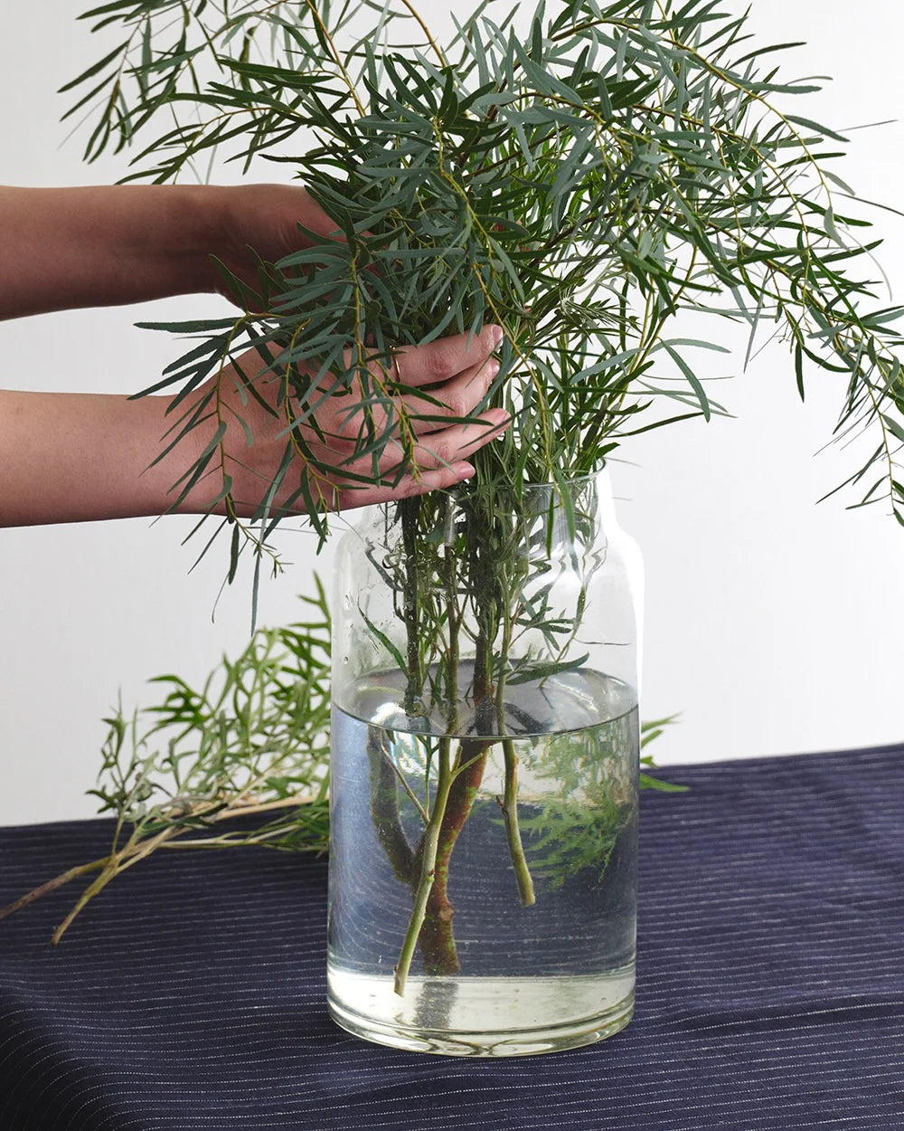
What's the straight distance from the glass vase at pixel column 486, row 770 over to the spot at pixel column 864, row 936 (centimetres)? Approximately 30.2 centimetres.
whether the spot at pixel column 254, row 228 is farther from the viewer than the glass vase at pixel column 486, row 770 Yes
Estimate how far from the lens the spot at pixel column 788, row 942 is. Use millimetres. Looks like 1264 millimetres.
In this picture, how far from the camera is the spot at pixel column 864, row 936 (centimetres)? It's 126.7 centimetres away.
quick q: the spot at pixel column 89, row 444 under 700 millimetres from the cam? No
